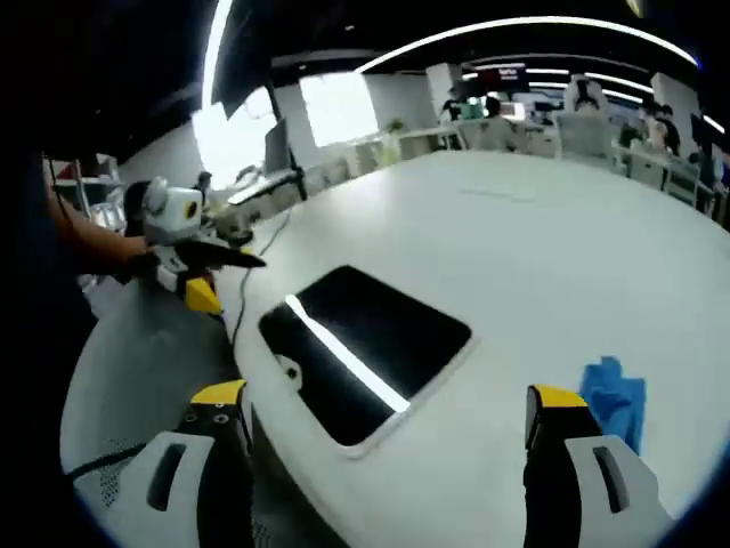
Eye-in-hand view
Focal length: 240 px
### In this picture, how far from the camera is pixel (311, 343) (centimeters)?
24.9 cm

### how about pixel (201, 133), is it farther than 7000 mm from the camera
Nope

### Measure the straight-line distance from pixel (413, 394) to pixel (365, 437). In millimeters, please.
52 mm

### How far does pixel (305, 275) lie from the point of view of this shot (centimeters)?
38.0 cm

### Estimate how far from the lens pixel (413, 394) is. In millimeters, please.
177 mm

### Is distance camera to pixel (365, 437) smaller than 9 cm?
Nope

